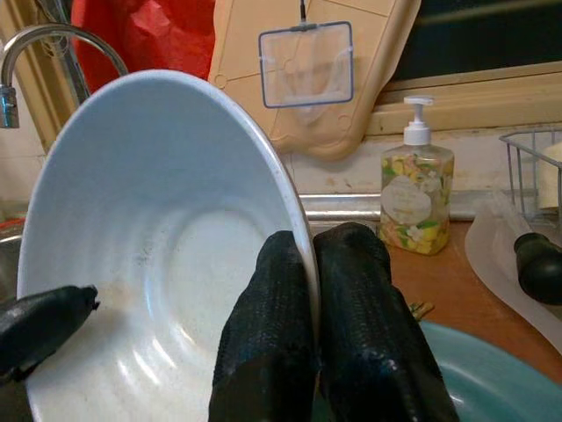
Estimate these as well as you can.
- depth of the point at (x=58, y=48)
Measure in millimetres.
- 692 millimetres
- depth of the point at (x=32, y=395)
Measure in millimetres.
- 163 millimetres
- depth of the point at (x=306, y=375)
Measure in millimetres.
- 58 millimetres
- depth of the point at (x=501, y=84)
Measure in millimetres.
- 497 millimetres
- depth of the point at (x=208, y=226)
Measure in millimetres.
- 165 millimetres
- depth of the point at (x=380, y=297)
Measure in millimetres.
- 64 millimetres
